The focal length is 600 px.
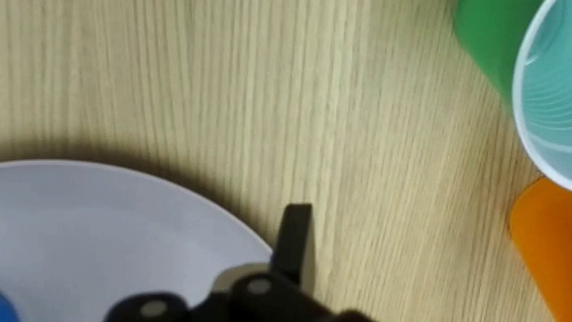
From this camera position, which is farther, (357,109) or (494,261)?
(494,261)

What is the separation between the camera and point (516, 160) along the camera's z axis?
1.090ft

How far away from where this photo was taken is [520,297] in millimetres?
372

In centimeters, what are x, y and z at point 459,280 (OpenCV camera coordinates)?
(10.9, 7.5, 36.3)

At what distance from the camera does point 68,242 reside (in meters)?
0.330

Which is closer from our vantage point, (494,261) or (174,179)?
(174,179)

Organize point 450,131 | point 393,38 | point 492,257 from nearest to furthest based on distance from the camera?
1. point 393,38
2. point 450,131
3. point 492,257

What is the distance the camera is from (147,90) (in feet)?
0.995

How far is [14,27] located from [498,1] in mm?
215

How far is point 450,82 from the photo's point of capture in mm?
311

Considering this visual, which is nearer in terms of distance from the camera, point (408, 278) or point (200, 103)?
point (200, 103)

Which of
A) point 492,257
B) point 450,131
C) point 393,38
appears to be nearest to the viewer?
point 393,38

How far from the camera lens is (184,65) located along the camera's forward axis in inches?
11.78

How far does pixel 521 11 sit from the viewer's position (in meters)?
0.202

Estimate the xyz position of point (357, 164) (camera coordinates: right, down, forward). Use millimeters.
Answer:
(40, 2, 327)

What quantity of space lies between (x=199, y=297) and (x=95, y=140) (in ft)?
0.347

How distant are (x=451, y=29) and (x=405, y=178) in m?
0.086

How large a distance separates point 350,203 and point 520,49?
16.4 centimetres

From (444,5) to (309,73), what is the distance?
0.252 feet

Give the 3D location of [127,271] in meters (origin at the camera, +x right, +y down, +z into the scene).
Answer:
(-0.085, 0.060, 0.340)

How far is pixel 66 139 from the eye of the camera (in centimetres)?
31.1

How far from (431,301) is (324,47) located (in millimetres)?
176

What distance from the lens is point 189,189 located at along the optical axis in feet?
1.072
